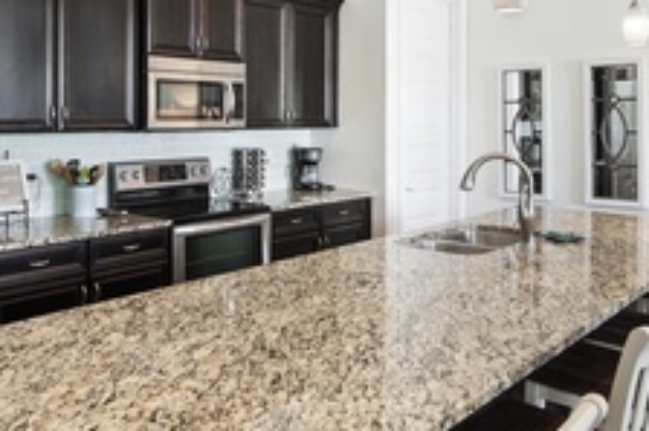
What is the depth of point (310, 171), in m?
5.031
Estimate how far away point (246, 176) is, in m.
4.652
